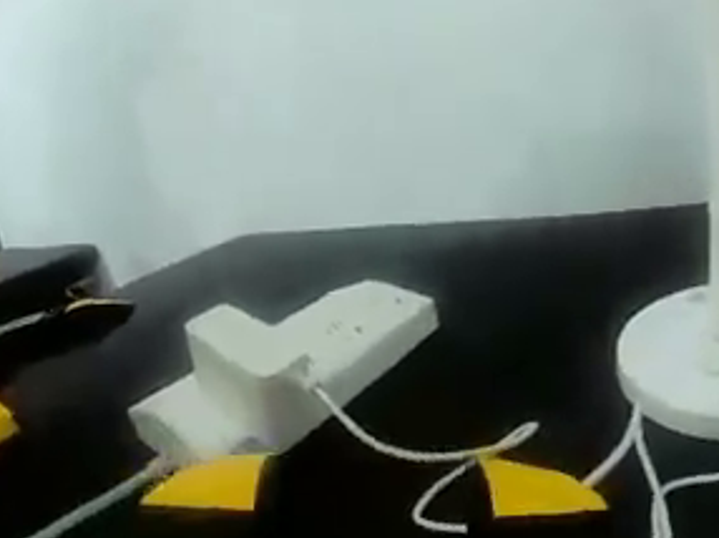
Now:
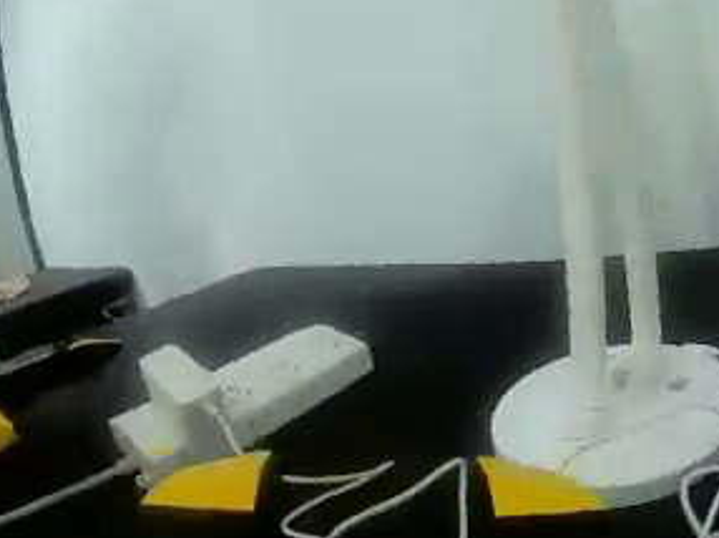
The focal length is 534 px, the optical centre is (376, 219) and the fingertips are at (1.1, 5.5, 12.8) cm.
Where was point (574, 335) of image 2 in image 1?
[715, 263]
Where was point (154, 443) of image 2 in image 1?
[204, 431]
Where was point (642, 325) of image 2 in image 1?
out of view
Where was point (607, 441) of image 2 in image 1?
out of view
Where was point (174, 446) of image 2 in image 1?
[234, 431]
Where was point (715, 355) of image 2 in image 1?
out of view
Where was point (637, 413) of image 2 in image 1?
out of view
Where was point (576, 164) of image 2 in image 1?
out of view
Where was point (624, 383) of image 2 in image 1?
out of view
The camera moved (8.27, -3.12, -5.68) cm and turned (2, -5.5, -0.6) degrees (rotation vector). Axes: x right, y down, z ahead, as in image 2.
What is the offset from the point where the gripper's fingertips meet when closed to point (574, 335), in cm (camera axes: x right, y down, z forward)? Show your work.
Same point in image 1: (715, 263)
Lens distortion: too large to triangulate
Depth ≈ 25.6 cm
Right of the camera ≈ 10.1 cm
Down from the camera ≈ 6.0 cm
Offset = (right, down, depth) − fingertips = (10.1, 6.0, 25.6) − (1.1, 5.5, 12.8) = (9.0, 0.5, 12.8) cm
Between the fingers? no
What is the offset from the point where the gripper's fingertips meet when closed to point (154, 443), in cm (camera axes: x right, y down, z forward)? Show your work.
Same point in image 1: (204, 431)
Lens distortion: too large to triangulate
Depth ≈ 30.9 cm
Right of the camera ≈ -14.7 cm
Down from the camera ≈ 14.9 cm
Offset = (right, down, depth) − fingertips = (-14.7, 14.9, 30.9) − (1.1, 5.5, 12.8) = (-15.8, 9.4, 18.1) cm
Between the fingers? no
